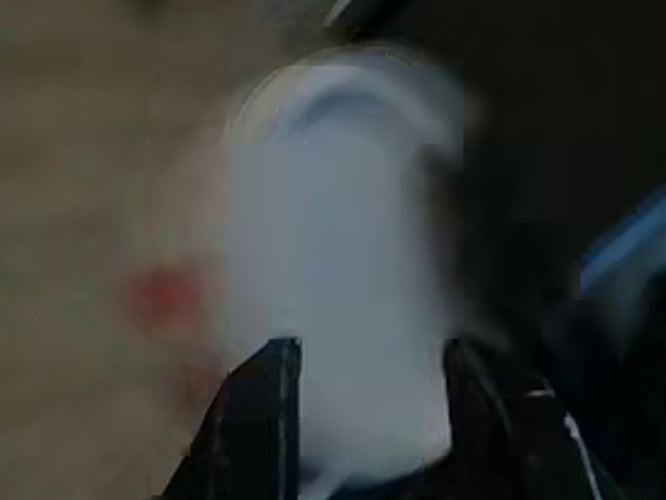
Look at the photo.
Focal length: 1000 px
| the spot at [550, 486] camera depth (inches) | 3 |
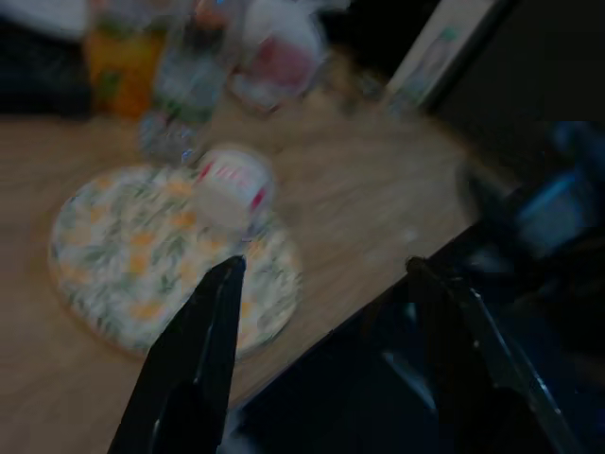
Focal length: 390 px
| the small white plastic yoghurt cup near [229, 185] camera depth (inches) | 11 |
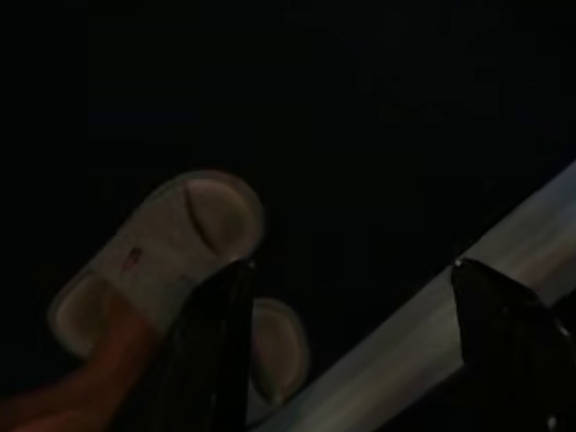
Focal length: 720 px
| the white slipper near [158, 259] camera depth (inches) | 21 |
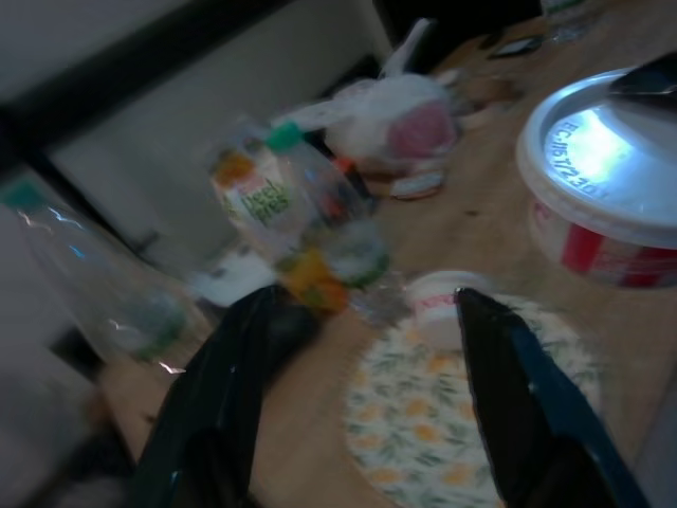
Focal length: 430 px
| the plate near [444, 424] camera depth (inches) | 11 |
